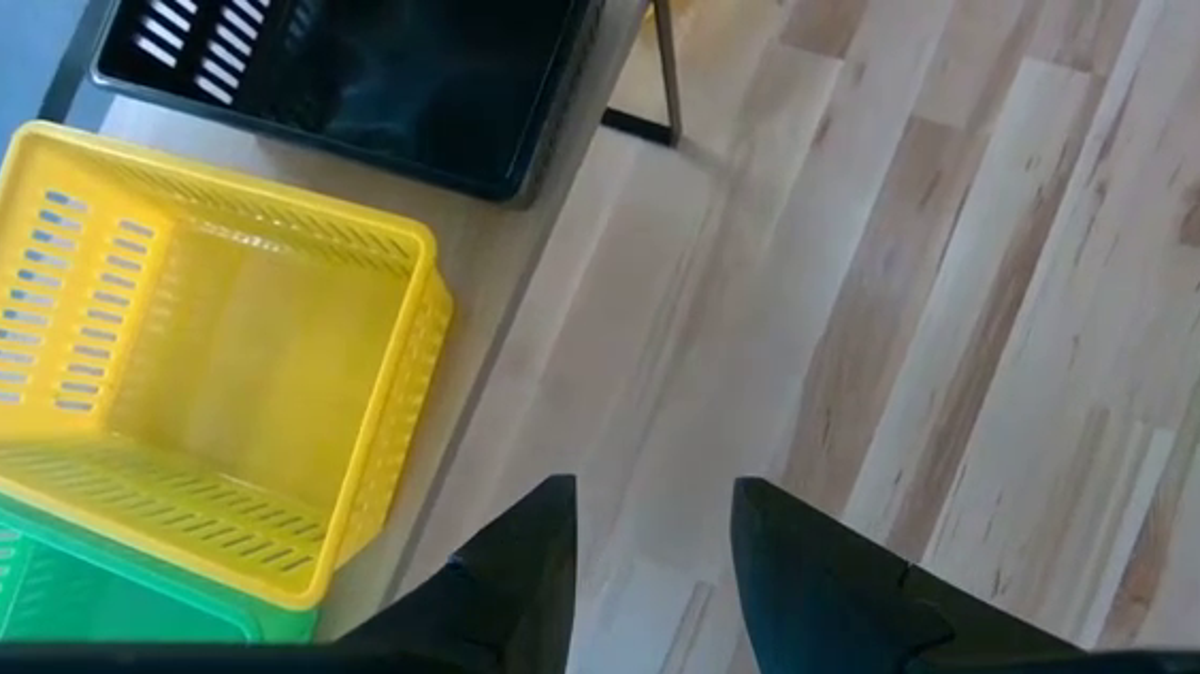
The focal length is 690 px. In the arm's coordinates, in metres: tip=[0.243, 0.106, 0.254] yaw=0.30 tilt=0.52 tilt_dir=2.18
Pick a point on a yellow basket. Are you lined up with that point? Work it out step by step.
Yellow basket: at (180, 374)
Where the gripper would land: (712, 495)
Gap right in the image ≈ -0.206 m
Gap up in the image ≈ 0.050 m
Image right, in the arm's axes = (cos(yaw), sin(yaw)) = (cos(0.30), sin(0.30)) = (0.955, 0.296)
Image up, in the arm's axes = (-sin(yaw), cos(yaw)) = (-0.296, 0.955)
Move = gap right × image right + gap up × image up = -0.206 × (0.955, 0.296) + 0.050 × (-0.296, 0.955) = (-0.212, -0.013) m
New position = tip + move = (0.243, 0.106) + (-0.212, -0.013) = (0.031, 0.093) m
Length of the move = √((-0.212)² + (-0.013)²) = 0.212 m
Lined up (within 0.02 m)? 0.212 ≥ 0.02, so no
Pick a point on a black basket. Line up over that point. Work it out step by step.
Black basket: at (416, 86)
Where the gripper would land: (712, 495)
Gap right in the image ≈ -0.108 m
Gap up in the image ≈ 0.162 m
Image right, in the arm's axes = (cos(yaw), sin(yaw)) = (cos(0.30), sin(0.30)) = (0.955, 0.296)
Image up, in the arm's axes = (-sin(yaw), cos(yaw)) = (-0.296, 0.955)
Move = gap right × image right + gap up × image up = -0.108 × (0.955, 0.296) + 0.162 × (-0.296, 0.955) = (-0.151, 0.123) m
New position = tip + move = (0.243, 0.106) + (-0.151, 0.123) = (0.092, 0.229) m
Length of the move = √((-0.151)² + 0.123²) = 0.195 m
Lined up before moving (within 0.02 m)? 0.195 ≥ 0.02, so no
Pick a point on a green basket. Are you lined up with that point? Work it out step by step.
Green basket: at (24, 579)
Where the gripper would land: (712, 495)
Gap right in the image ≈ -0.269 m
Gap up in the image ≈ -0.032 m
Image right, in the arm's axes = (cos(yaw), sin(yaw)) = (cos(0.30), sin(0.30)) = (0.955, 0.296)
Image up, in the arm's axes = (-sin(yaw), cos(yaw)) = (-0.296, 0.955)
Move = gap right × image right + gap up × image up = -0.269 × (0.955, 0.296) + (-0.032) × (-0.296, 0.955) = (-0.247, -0.110) m
New position = tip + move = (0.243, 0.106) + (-0.247, -0.110) = (-0.004, -0.004) m
Length of the move = √((-0.247)² + (-0.110)²) = 0.270 m
Lined up (within 0.02 m)? 0.270 ≥ 0.02, so no
